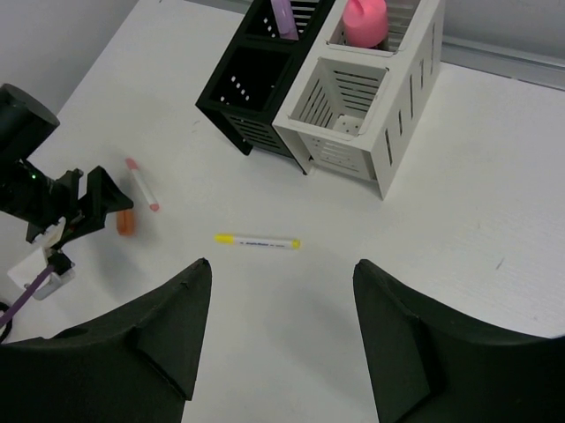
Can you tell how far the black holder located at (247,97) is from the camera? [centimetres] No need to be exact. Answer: approximately 45 cm
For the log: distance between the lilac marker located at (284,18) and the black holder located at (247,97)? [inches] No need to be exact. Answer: approximately 4 in
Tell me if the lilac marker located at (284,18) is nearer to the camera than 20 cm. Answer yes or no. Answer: no
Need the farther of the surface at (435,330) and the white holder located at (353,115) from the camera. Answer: the white holder located at (353,115)
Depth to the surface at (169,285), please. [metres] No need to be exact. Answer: approximately 0.11 m
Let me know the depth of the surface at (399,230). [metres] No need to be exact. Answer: approximately 0.40 m
